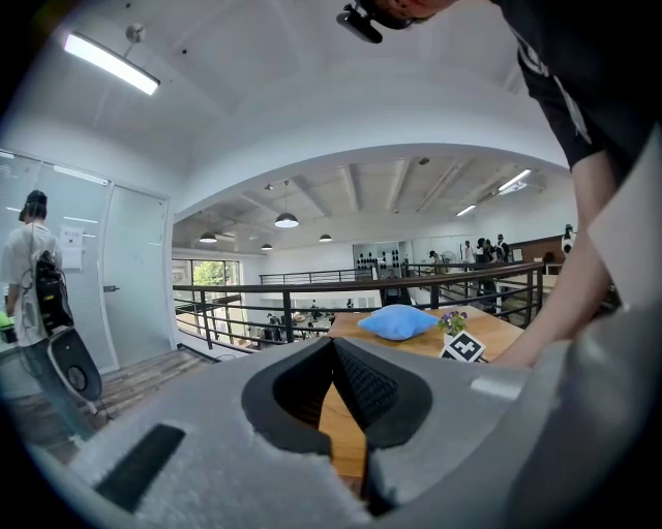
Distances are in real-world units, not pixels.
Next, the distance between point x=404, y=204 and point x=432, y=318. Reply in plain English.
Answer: About 6.08 m.
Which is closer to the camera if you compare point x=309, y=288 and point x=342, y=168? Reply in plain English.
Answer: Point x=309, y=288, it seems.
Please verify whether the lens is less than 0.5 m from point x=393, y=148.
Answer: no
